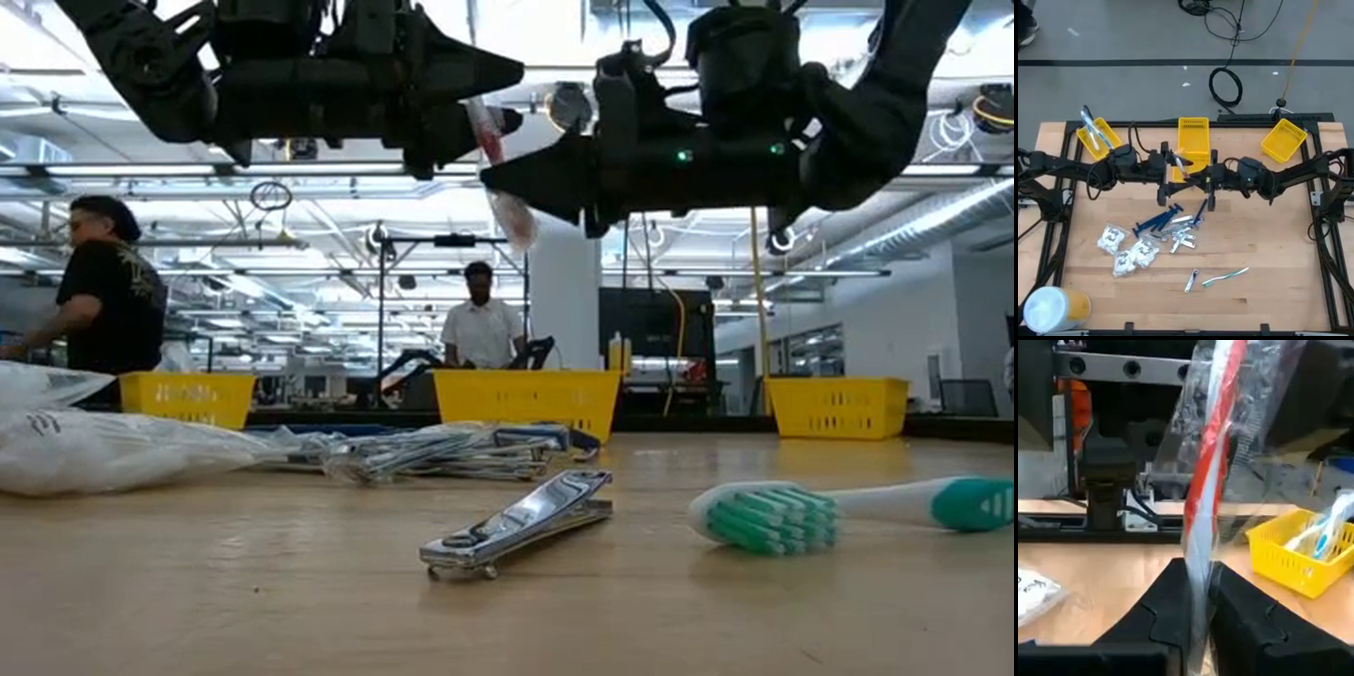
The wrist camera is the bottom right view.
The extra depth of the surface at <1098, 553> over the surface at <1037, 579> is 12.0 centimeters.
Seen from the camera, the plastic-wrapped toothbrush at <1208, 434> lies at a depth of 9.1 centimeters.
Ranking the surface at <1202, 597> and the surface at <1258, 532> by depth, the farther comes out as the surface at <1258, 532>.
The actual distance between the surface at <1258, 532> and the plastic-wrapped toothbrush at <1208, 434> is close to 40.6 centimeters.
Looking through the camera, the surface at <1067, 643> is about 34.2 centimeters away.
The surface at <1156, 598> lies at a distance from the surface at <1037, 579> of about 34.8 centimeters.
The z-distance from the camera to the surface at <1156, 598> is 7.6 centimeters.
